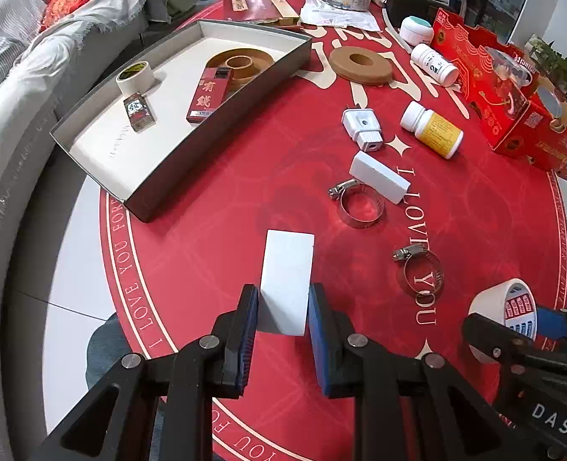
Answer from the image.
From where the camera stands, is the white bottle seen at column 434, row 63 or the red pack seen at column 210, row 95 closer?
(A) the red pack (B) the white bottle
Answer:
A
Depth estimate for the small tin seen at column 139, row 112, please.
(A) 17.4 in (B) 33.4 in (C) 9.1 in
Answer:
C
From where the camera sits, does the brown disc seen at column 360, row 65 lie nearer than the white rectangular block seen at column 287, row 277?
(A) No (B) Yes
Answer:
A
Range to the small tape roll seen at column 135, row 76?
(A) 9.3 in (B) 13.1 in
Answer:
A
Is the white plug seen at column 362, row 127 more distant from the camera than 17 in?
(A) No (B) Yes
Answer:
A
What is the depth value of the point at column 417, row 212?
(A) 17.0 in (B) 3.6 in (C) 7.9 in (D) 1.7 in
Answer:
C
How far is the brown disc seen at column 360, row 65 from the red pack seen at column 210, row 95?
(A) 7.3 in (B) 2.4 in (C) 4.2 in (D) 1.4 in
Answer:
A
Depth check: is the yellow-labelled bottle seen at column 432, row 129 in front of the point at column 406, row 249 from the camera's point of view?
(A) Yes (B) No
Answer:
B
